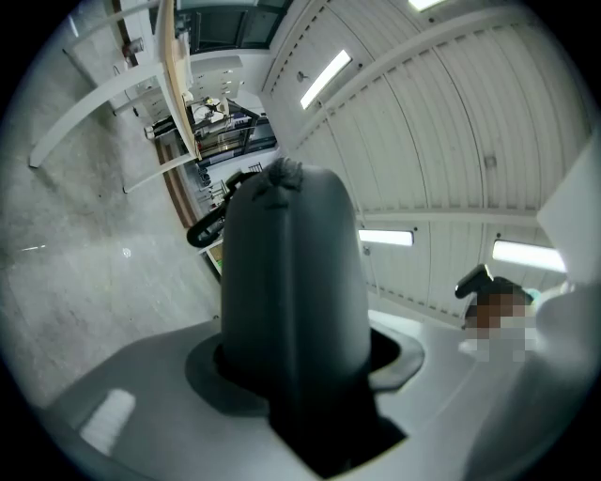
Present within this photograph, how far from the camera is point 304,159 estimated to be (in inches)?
108.43

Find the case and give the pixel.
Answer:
(293, 282)
